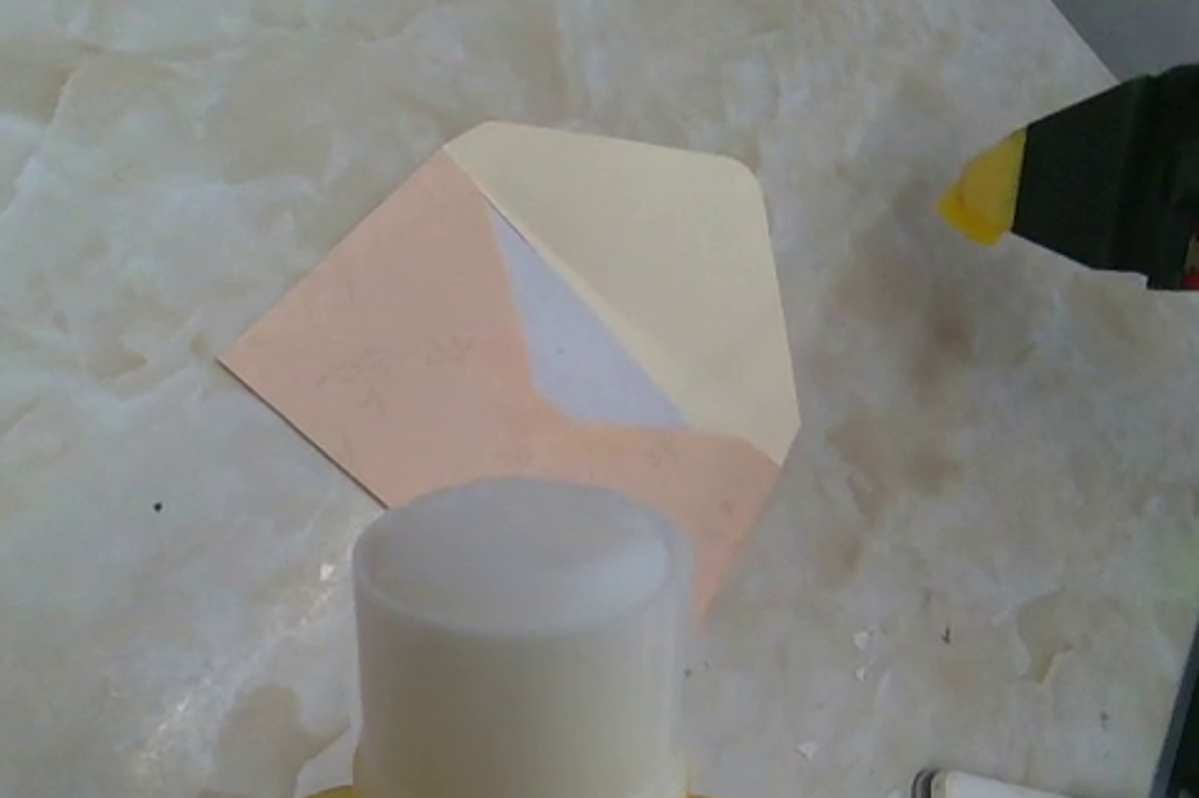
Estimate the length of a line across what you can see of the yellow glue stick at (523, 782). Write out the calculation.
Actual size ≈ 2.3 cm
Opposite edges: (356, 782), (684, 782)
Size in pixels = 684 - 356 = 328 px
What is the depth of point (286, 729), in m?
0.25
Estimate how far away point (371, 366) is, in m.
0.29
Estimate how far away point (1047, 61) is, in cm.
52.7
